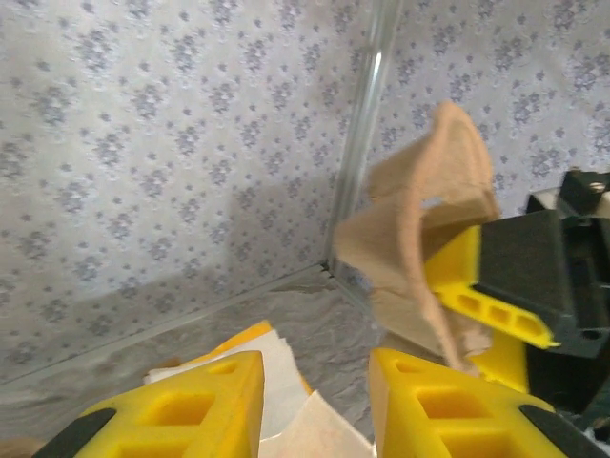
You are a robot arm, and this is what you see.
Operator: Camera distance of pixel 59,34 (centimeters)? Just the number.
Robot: 43.2
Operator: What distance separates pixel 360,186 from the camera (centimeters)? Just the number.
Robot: 86.1
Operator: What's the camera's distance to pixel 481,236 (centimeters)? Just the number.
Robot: 16.9
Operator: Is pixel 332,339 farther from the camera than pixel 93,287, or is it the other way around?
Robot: pixel 332,339
